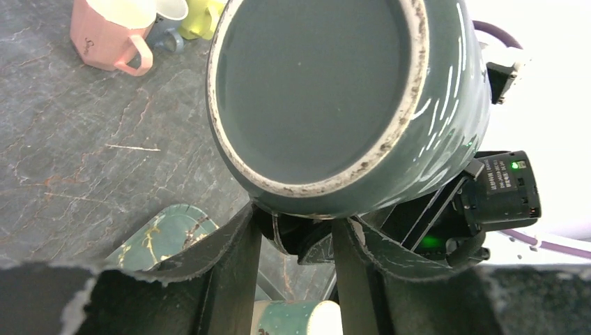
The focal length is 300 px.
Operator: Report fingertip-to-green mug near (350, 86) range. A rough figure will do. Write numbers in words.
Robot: Eight centimetres
